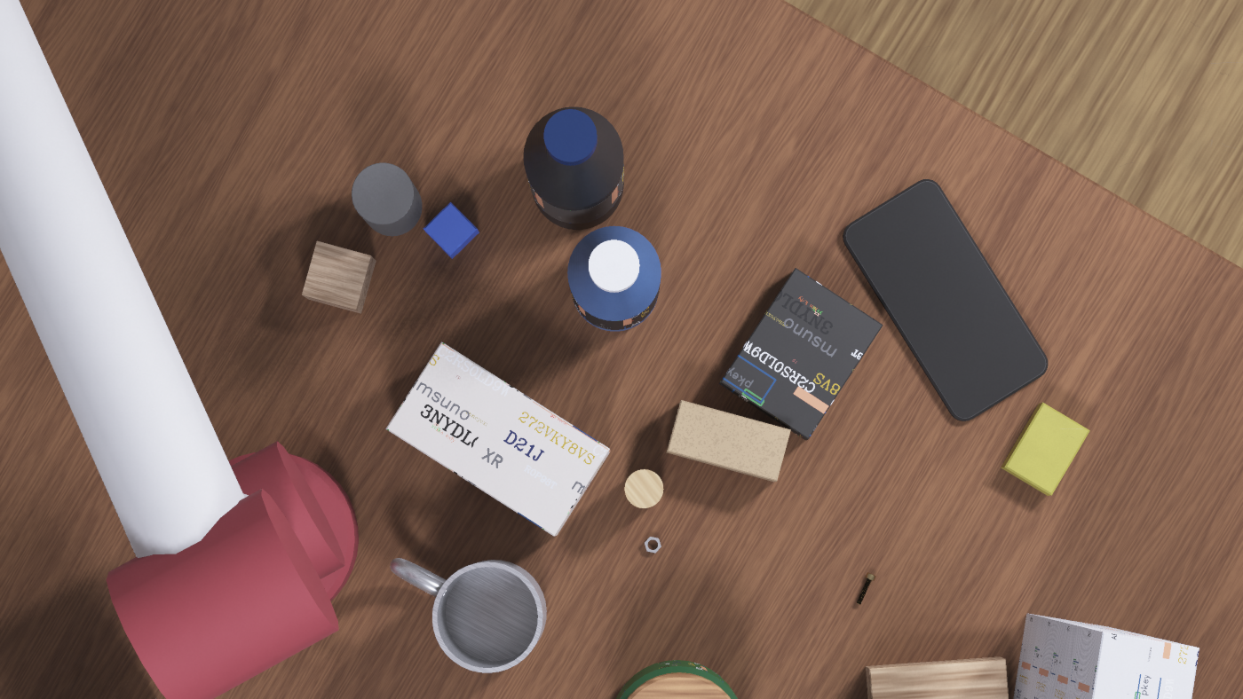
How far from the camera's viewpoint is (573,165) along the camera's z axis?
160.0cm

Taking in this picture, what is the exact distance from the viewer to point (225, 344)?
5.935ft

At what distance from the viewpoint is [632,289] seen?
167.2 centimetres

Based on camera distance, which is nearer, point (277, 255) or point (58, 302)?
point (58, 302)

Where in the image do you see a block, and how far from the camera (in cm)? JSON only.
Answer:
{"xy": [451, 230], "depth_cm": 178.8}

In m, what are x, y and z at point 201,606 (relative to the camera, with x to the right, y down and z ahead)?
(-0.213, 0.130, 1.423)

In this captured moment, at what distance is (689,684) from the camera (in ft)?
5.563

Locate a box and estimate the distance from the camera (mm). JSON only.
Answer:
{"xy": [728, 441], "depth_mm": 1767}

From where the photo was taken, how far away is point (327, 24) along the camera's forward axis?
182.1cm

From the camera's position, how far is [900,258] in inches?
70.99

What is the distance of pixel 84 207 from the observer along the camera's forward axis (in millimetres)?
1497

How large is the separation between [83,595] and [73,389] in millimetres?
356

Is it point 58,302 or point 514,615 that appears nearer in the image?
point 58,302

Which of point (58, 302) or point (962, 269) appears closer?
point (58, 302)

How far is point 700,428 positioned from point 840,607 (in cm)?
15.0

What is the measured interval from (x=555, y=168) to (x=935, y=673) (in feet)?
1.350

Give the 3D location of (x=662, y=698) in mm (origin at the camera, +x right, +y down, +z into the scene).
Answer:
(25, 211, 1695)

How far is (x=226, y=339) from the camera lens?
1809mm

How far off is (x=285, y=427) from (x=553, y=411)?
173mm
